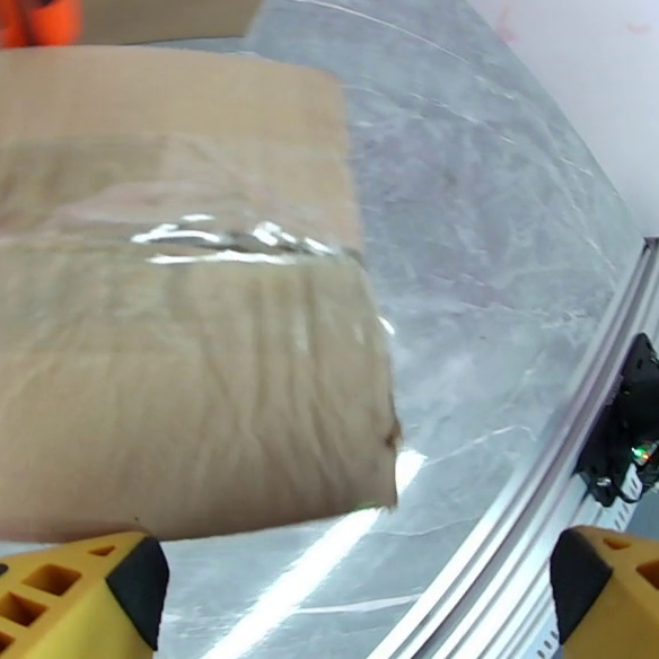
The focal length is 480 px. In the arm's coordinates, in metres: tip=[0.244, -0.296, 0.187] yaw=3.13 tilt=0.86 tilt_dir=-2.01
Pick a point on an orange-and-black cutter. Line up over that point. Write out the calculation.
Orange-and-black cutter: at (35, 5)
Spot straight below the gripper: (347, 547)
Error right in the picture ≈ -0.104 m
Error up in the picture ≈ 0.127 m
Picture right, in the arm's axes = (cos(yaw), sin(yaw)) = (cos(3.13), sin(3.13)) = (-1.000, 0.012)
Picture up, in the arm's axes = (-sin(yaw), cos(yaw)) = (-0.012, -1.000)
Move = error right * picture right + error up * picture up = -0.104 * (-1.000, 0.012) + 0.127 * (-0.012, -1.000) = (0.102, -0.128) m
Goal = tip + move = (0.244, -0.296) + (0.102, -0.128) = (0.346, -0.424) m
Distance to move = sqrt(0.102^2 + (-0.128)^2) = 0.164 m
Lined up to begin with (within 0.02 m)? 0.164 >= 0.02, so no
